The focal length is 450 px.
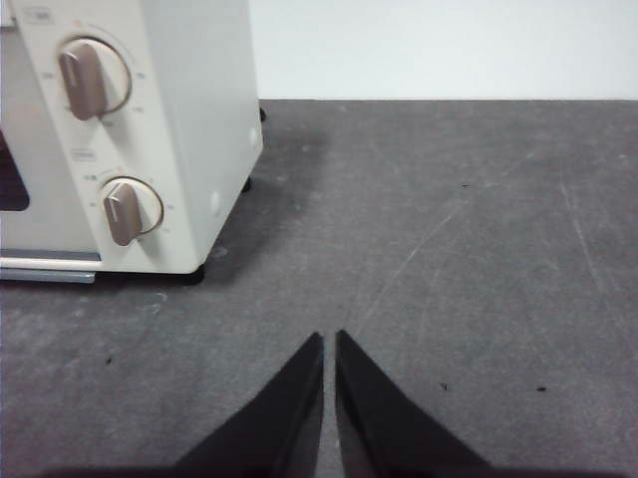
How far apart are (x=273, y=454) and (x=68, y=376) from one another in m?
0.242

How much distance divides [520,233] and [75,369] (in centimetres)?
33.8

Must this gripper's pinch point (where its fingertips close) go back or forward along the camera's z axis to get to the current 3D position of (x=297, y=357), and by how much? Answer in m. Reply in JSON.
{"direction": "back", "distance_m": 0.019}

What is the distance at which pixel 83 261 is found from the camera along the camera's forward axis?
11.70 inches

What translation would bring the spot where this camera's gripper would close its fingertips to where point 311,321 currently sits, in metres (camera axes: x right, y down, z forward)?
(-0.011, 0.025, 0.170)

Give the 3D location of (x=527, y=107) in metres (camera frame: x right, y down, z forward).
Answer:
(0.287, -0.187, 0.645)

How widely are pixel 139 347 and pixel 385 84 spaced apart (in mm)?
535

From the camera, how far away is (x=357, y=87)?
2.229ft

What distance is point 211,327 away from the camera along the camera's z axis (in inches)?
11.42

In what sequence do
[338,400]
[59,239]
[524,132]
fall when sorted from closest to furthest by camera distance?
[338,400]
[59,239]
[524,132]

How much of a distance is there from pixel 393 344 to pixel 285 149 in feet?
1.047

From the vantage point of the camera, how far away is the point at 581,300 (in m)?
0.307

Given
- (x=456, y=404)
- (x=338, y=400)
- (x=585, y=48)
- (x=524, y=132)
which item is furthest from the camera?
(x=585, y=48)

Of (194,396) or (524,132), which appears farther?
(524,132)

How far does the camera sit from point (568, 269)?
0.334 metres

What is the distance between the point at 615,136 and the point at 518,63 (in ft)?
0.572

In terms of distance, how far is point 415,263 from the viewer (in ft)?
1.127

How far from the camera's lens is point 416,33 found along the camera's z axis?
63.1cm

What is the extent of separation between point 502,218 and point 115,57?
0.320m

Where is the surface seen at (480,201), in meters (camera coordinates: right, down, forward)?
(0.144, -0.034, 0.421)

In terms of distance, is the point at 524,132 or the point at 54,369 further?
the point at 524,132

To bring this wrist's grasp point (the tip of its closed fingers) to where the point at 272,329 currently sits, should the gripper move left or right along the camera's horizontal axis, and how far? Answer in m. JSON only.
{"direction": "left", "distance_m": 0.036}

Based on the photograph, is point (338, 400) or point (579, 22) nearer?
point (338, 400)

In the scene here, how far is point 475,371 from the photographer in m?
0.258

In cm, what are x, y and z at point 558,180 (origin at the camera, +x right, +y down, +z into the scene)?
(23.3, -5.7, 45.4)

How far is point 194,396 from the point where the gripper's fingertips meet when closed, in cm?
15.5

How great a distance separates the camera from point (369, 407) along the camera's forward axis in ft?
0.265
